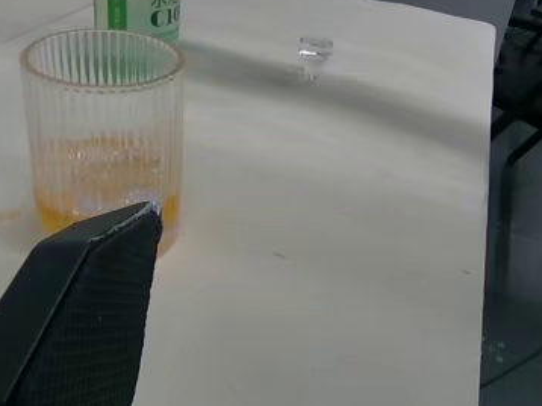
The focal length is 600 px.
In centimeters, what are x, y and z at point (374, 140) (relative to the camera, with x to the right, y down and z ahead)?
(7.3, -4.5, 42.2)

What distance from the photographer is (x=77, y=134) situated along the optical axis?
250 millimetres

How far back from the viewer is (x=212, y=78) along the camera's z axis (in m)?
0.476

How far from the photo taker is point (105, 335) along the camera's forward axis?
0.078 m

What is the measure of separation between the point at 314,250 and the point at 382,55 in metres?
0.306

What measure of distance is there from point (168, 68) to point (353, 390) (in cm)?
16.5

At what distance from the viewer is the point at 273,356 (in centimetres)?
25.5

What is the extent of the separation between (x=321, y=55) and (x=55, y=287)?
1.469ft

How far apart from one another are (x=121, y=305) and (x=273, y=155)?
309 mm

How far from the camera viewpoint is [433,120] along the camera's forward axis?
45.9 centimetres

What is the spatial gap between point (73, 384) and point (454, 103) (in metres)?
0.465

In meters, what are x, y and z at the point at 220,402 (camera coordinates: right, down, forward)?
(-0.019, 0.075, 0.235)

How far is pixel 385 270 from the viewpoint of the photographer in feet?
1.010

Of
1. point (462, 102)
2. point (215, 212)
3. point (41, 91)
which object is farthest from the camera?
point (462, 102)

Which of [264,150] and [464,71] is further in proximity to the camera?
[464,71]

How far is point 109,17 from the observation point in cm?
42.2

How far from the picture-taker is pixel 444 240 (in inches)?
13.12

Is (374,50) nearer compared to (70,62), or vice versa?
(70,62)

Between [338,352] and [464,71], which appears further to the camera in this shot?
[464,71]

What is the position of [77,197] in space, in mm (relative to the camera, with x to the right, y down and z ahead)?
(-83, -3, 267)

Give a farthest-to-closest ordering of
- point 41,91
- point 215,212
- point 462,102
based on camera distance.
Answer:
point 462,102
point 215,212
point 41,91

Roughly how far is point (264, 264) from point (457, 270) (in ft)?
0.334

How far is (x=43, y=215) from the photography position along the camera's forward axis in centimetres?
28.1
